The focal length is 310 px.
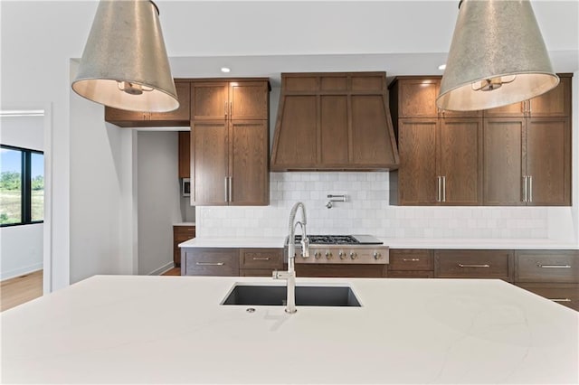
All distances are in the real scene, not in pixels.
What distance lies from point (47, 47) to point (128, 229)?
6.54 feet

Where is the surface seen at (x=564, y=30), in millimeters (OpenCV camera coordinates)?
(2275, -1341, 2594)

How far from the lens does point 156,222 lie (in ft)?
16.0

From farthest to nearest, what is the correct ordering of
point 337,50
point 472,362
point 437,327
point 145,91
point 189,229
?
point 189,229, point 337,50, point 145,91, point 437,327, point 472,362

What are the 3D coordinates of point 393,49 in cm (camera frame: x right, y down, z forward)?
(90, -123, 270)

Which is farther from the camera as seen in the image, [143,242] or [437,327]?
[143,242]

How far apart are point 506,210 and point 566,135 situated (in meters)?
0.90

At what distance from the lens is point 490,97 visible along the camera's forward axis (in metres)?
1.26

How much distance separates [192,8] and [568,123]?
3712 millimetres

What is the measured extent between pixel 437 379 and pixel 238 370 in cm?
51

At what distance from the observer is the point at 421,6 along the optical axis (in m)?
2.68

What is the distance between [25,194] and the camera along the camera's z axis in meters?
5.43

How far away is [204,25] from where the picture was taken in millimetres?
2727

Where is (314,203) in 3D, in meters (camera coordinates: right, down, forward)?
(0.28, 0.13, 3.53)

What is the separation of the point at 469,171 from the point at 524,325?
7.73 feet

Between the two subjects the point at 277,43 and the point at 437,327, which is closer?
the point at 437,327

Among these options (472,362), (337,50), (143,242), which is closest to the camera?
(472,362)

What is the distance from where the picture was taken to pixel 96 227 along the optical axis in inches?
127

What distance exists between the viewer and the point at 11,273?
16.7 ft

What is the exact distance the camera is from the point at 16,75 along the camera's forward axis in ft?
9.41

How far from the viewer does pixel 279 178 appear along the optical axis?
11.6 ft

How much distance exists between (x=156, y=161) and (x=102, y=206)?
1.72 m

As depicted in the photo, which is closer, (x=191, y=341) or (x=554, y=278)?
(x=191, y=341)
